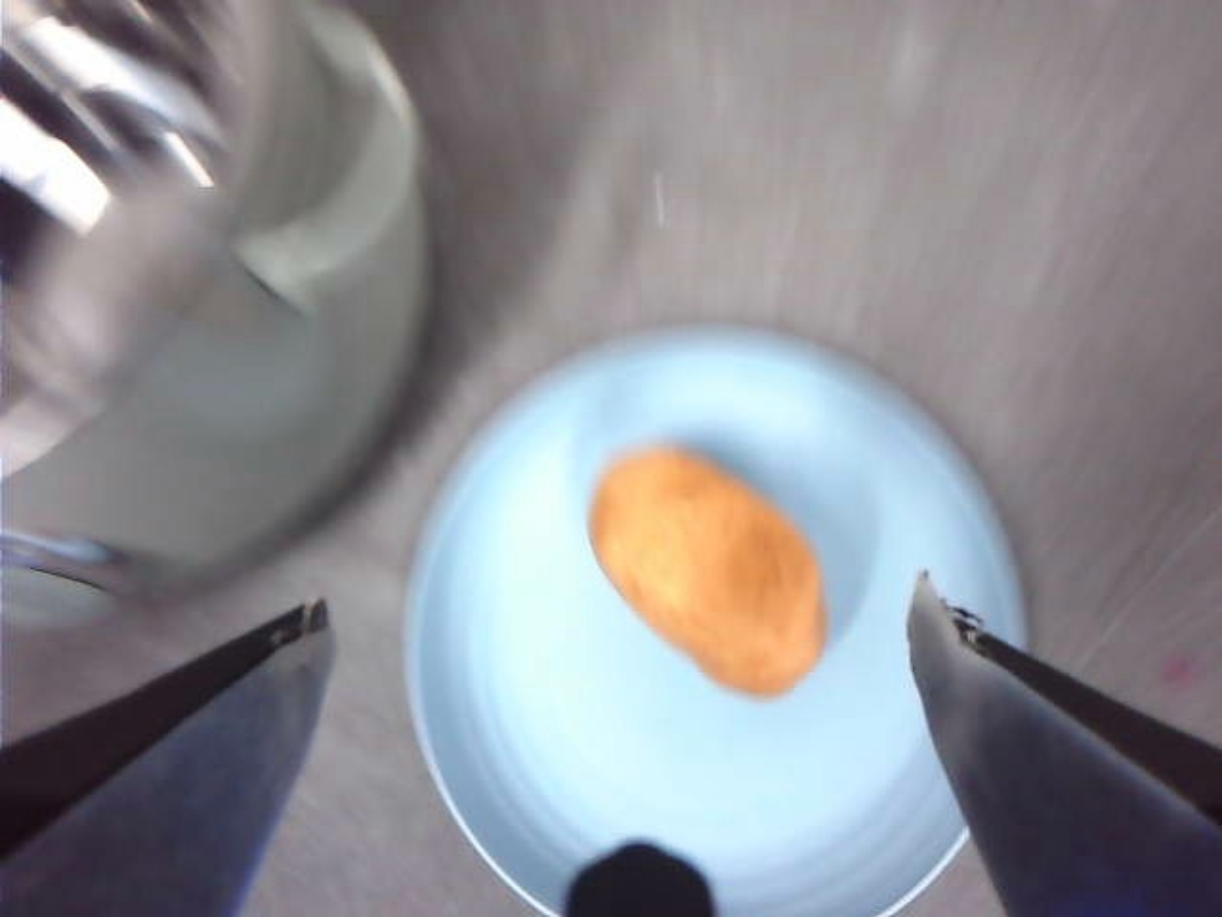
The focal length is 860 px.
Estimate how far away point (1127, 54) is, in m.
0.34
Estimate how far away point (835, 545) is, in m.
0.30
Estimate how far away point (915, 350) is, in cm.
32.3
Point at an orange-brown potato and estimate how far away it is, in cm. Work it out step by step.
Location: (701, 554)
Edge pixels: (611, 465), (813, 666)
Span in pixels = sqrt((813 - 611)**2 + (666 - 465)**2) = 285 px
Real span ~ 8.7 cm
Depth = focal length * real span / span in pixels = 860 * 8.7 / 285 = 26.3 cm
